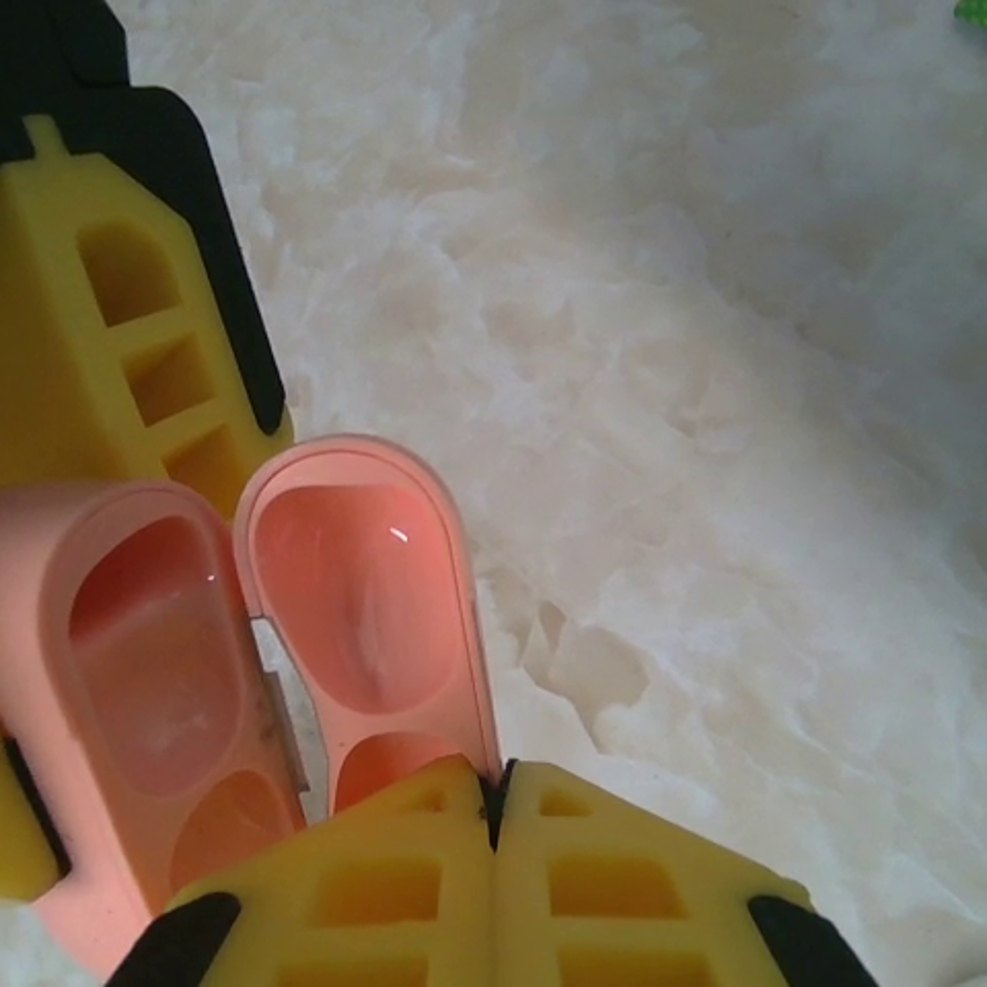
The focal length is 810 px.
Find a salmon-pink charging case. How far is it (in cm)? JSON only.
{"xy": [103, 597], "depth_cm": 7.5}
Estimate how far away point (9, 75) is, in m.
0.07
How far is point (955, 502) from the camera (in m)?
0.21
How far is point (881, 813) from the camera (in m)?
0.20
